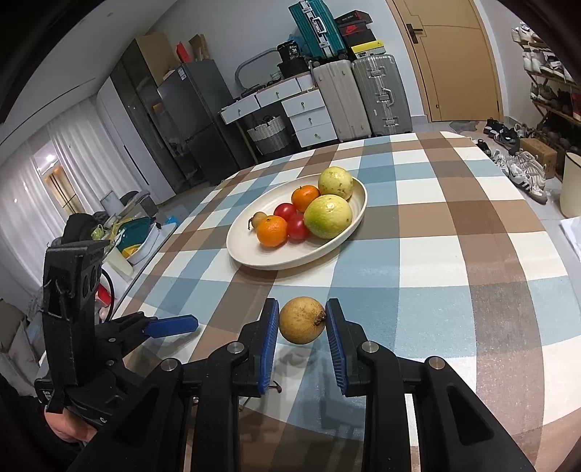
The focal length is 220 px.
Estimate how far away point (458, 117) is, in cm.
149.2
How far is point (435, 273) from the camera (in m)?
0.175
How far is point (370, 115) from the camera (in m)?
1.455
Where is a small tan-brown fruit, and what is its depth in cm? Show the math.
Location: (301, 321)
Edges: (300, 344), (303, 296)
Span in the image = sqrt((303 - 300)**2 + (344 - 296)**2) = 48 px
Real span ~ 2.8 cm
Distance = focal length * real span / span in the image = 220 * 2.8 / 48 = 12.8 cm
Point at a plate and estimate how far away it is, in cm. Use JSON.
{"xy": [243, 244], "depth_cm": 30.6}
